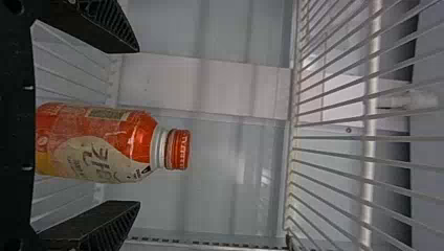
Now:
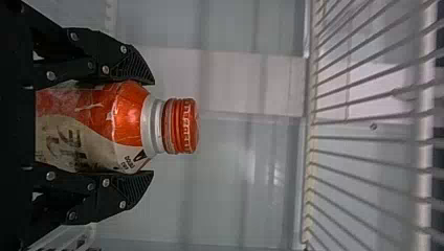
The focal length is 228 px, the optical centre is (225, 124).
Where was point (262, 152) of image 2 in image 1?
[251, 150]
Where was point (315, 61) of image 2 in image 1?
[299, 72]
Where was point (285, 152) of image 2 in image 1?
[271, 150]
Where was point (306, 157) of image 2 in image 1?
[289, 155]
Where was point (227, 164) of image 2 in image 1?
[220, 161]
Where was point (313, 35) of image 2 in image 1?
[297, 48]
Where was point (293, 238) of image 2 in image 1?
[277, 227]
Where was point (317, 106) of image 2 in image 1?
[300, 110]
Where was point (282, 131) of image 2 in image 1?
[269, 132]
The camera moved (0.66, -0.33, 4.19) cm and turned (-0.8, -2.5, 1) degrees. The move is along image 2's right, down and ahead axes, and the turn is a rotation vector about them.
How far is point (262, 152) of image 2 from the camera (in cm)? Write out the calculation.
In image 1: (251, 150)
Lens distortion: small
Without the rotation = (251, 150) rotated by (0.8, 2.5, -1) degrees = (262, 146)
Shift in y = 146 - 152 = -6 px, too small to triangulate
Depth ≈ 32.5 cm
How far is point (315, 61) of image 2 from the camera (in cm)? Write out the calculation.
In image 1: (299, 72)
Lens distortion: small
Without the rotation = (299, 72) rotated by (0.8, 2.5, -1) degrees = (309, 66)
Shift in x = 309 - 315 = -6 px, too small to triangulate
Depth ≈ 29.8 cm
